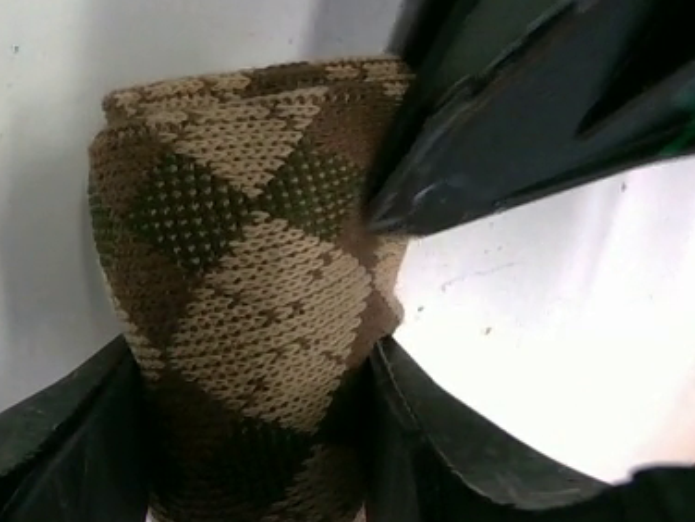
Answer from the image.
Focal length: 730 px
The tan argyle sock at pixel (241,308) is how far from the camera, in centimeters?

Around 10.5cm.

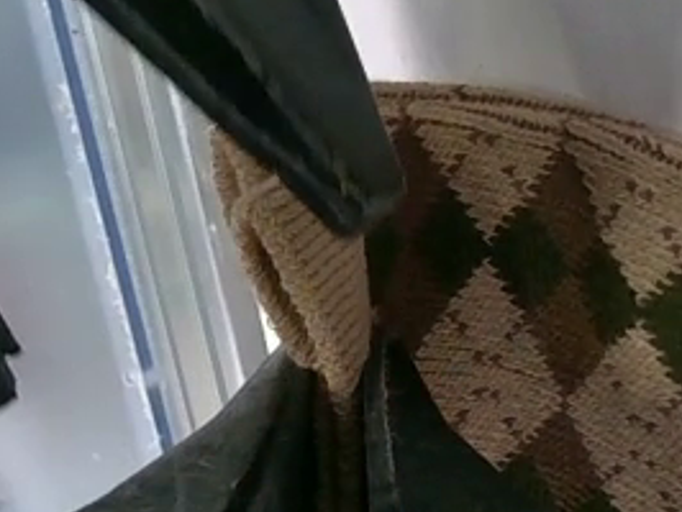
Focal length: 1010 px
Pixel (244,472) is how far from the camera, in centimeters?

Around 9.7cm.

